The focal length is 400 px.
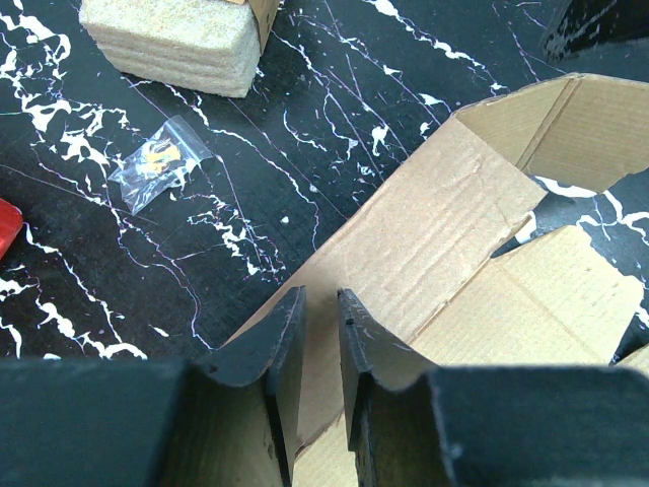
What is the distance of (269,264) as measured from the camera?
0.246 m

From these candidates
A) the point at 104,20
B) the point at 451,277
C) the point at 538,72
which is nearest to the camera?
the point at 451,277

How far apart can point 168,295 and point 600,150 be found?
0.252 meters

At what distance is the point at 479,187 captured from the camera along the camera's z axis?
0.514 feet

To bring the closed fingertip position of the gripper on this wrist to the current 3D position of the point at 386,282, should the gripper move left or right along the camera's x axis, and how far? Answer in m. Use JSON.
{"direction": "right", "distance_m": 0.026}

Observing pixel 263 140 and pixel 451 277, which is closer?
pixel 451 277

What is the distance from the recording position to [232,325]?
240 millimetres

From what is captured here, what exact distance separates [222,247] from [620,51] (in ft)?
0.960

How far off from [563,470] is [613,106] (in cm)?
19.4

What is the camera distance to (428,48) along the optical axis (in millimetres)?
268

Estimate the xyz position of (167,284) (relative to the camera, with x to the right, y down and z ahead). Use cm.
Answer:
(-9.9, 2.3, 24.6)

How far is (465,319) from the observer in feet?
0.763

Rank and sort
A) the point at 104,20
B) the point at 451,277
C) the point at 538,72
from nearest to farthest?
the point at 451,277
the point at 104,20
the point at 538,72

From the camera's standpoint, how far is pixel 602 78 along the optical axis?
0.530ft

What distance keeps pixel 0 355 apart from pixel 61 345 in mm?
38

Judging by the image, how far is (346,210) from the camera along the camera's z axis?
250 millimetres

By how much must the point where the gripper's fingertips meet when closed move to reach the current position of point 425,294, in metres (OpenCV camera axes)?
(0.040, -0.001, 0.003)

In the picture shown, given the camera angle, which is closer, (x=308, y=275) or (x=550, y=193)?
(x=308, y=275)

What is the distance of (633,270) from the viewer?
23.6 cm

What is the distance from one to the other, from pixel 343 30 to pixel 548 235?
192mm

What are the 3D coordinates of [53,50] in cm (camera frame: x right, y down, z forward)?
(-19.5, -14.1, 27.9)

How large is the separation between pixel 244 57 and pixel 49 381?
0.245 meters

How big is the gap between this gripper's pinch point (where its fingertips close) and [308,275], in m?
0.011

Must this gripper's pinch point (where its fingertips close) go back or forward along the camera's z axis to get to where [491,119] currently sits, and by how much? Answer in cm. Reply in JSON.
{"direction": "forward", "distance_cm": 2.2}

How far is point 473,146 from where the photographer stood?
16.0cm

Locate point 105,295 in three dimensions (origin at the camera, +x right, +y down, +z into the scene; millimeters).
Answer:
(-138, 30, 246)

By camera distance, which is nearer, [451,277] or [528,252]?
[451,277]
